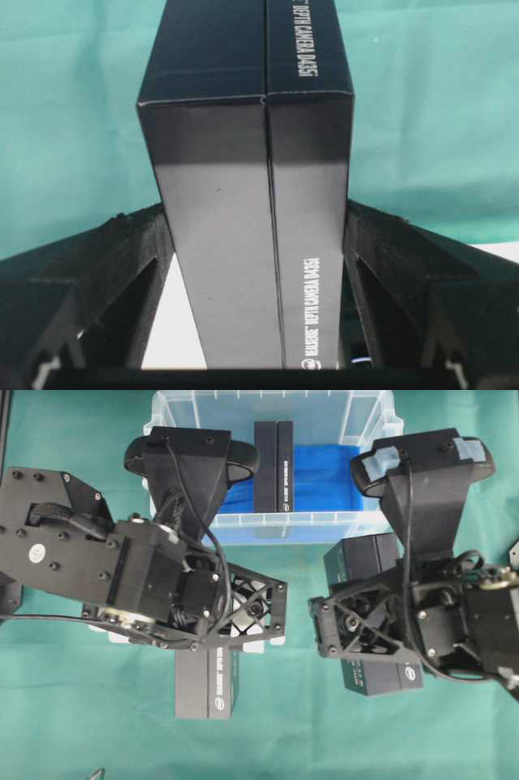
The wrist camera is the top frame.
Give me the range from the camera to the box at (251, 203).
Answer:
Somewhere near 13.8 centimeters.
I want to know how far pixel (339, 219) is from the camera.
Answer:
I'd estimate 14.2 centimeters.
In this picture, how far from the camera is pixel (138, 307)?
Answer:
I'd estimate 13.4 centimeters.
distance camera pixel (197, 39)
Answer:
13.2 centimeters, roughly.
Compare the depth of pixel (241, 145) and pixel (390, 19); which is closer to the camera?
Answer:
Pixel (241, 145) sits closer.
